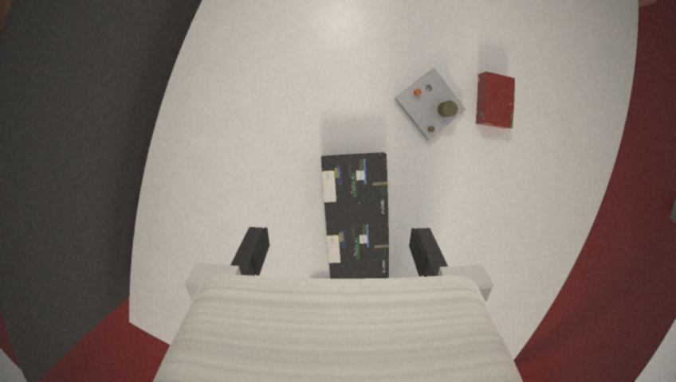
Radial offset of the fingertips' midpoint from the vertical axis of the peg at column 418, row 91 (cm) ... 17.1
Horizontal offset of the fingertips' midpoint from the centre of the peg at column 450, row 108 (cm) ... 19.5
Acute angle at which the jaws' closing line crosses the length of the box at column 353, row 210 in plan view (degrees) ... 86
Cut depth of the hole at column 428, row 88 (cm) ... 0.8
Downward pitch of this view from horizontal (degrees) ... 79
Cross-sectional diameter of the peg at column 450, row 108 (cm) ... 2.6
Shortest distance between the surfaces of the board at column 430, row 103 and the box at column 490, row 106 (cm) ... 2.7
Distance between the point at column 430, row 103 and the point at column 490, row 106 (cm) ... 10.4
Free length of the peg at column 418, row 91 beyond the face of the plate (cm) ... 1.0
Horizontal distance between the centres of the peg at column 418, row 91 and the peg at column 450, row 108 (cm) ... 5.4
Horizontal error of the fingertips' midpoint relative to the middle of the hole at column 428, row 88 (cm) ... 19.1
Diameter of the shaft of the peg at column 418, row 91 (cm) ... 1.1
